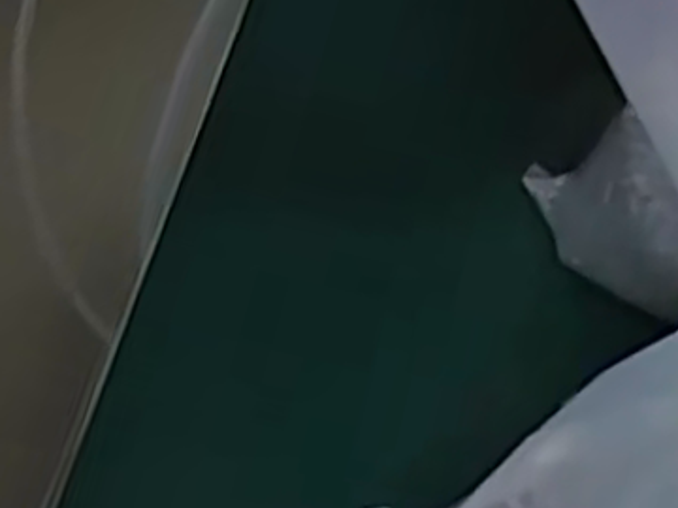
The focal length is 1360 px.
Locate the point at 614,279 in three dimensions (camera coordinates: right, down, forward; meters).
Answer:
(0.109, 0.010, 0.533)

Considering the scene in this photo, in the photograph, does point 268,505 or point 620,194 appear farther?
point 268,505

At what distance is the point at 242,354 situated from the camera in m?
0.86

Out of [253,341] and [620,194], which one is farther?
[253,341]

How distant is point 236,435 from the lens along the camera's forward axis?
2.876 feet

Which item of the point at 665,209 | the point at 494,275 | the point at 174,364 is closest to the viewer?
the point at 665,209

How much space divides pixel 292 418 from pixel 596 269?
0.36m

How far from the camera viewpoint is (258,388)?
2.834 feet

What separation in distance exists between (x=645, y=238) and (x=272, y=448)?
0.43 m

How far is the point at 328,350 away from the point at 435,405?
0.07 m

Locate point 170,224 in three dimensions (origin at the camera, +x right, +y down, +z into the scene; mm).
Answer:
(-100, -18, 826)

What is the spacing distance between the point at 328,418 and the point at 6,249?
2.558 ft

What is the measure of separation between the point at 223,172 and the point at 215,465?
20.0 centimetres

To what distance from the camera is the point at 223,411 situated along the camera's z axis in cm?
87.1

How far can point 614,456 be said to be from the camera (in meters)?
0.41

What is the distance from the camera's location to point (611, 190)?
0.52m

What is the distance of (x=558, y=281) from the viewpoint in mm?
772

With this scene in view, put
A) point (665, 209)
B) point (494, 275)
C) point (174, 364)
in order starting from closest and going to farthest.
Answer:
1. point (665, 209)
2. point (494, 275)
3. point (174, 364)

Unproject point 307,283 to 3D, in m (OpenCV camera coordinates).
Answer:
(-0.018, 0.017, 0.829)

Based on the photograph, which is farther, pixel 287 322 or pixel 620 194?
pixel 287 322

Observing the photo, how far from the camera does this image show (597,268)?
0.54 meters

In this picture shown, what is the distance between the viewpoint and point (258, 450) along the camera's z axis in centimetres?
87.3

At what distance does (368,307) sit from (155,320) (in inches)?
5.41
